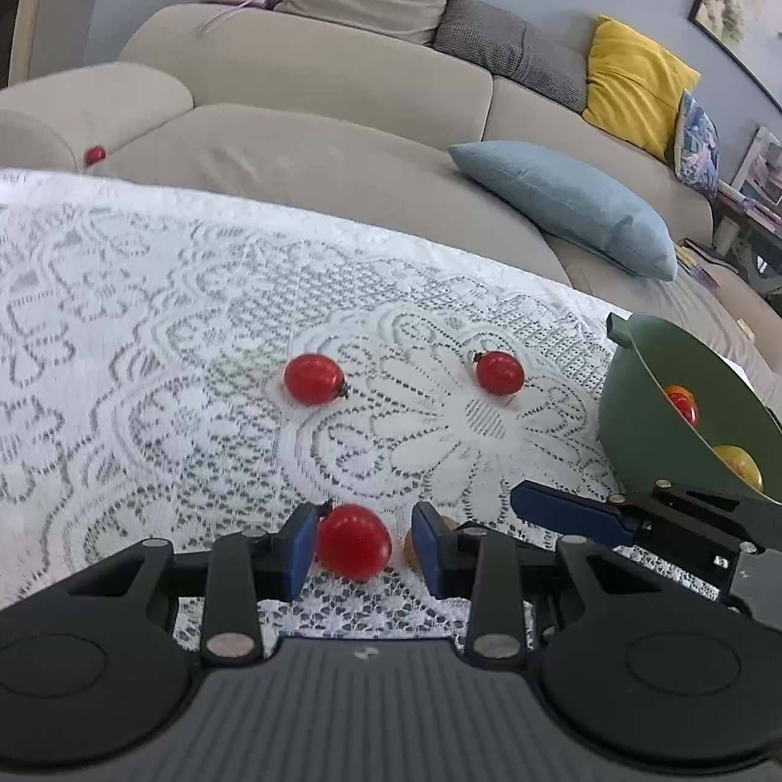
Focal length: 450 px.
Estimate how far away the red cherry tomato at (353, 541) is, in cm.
18.9
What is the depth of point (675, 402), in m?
0.314
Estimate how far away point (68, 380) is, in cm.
21.1
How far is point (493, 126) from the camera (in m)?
1.023
